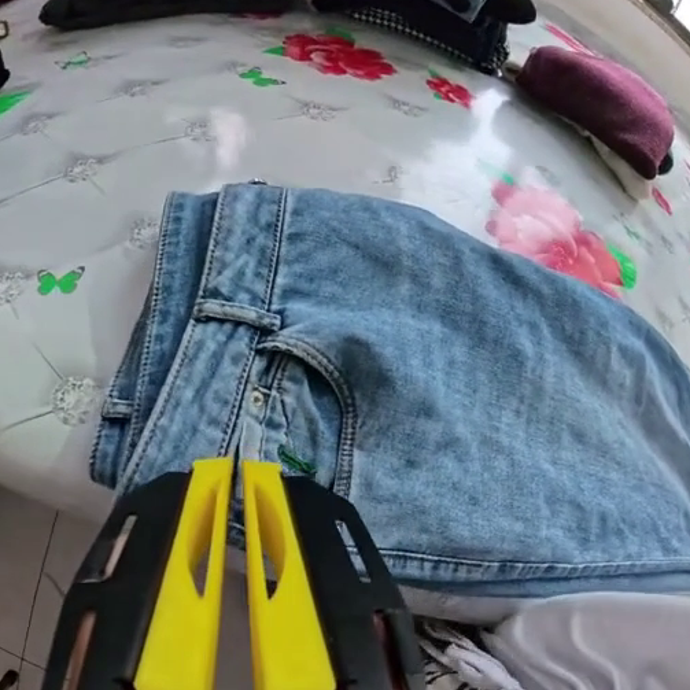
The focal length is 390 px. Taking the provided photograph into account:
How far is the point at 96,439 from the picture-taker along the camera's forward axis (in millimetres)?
185

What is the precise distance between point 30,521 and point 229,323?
3.351 ft

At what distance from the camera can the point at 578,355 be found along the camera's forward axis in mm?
310

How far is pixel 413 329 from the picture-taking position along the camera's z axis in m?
0.250

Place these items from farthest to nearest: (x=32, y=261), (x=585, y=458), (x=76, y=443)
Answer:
1. (x=585, y=458)
2. (x=32, y=261)
3. (x=76, y=443)

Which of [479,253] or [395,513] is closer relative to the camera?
[395,513]

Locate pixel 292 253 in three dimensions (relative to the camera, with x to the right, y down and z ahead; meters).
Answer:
(-0.029, -0.055, 0.231)

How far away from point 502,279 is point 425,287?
0.075 metres

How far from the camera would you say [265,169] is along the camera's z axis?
1.031ft

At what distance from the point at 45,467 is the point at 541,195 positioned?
1.727ft

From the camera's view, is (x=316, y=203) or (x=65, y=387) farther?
(x=316, y=203)

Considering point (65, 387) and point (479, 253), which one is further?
point (479, 253)

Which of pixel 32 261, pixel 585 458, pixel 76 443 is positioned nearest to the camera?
pixel 76 443

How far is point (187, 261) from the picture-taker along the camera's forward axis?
219mm

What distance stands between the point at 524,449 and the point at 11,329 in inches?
14.35

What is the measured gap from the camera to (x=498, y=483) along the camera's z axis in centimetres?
23.7

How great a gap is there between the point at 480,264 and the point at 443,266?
0.120ft

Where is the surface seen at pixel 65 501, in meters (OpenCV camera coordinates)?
(-0.174, 0.090, 0.184)

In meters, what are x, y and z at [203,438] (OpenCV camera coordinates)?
(-0.070, 0.045, 0.181)

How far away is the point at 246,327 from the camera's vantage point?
21.1 cm

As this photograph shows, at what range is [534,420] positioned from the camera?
0.273 meters

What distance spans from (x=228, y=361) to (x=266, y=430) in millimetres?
42

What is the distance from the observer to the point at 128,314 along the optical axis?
228mm
